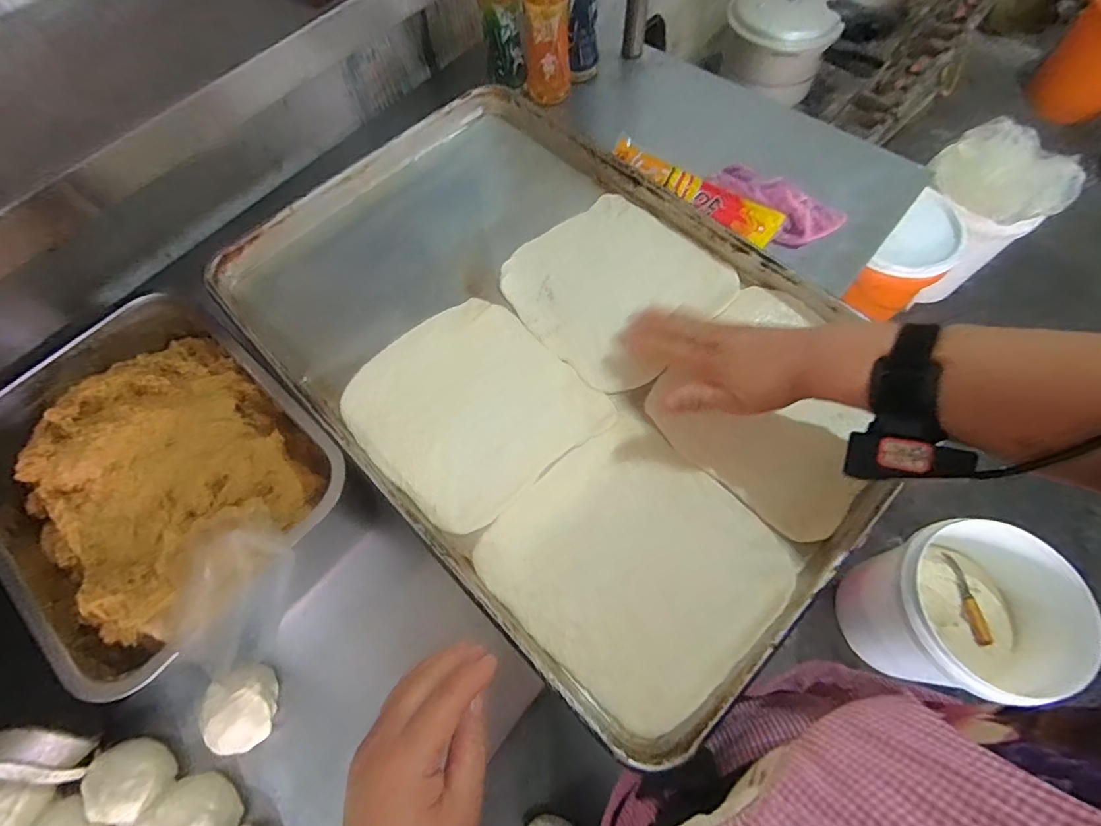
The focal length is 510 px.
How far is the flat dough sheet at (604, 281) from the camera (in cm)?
50.6
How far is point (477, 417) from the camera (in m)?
0.456
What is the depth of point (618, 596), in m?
0.396
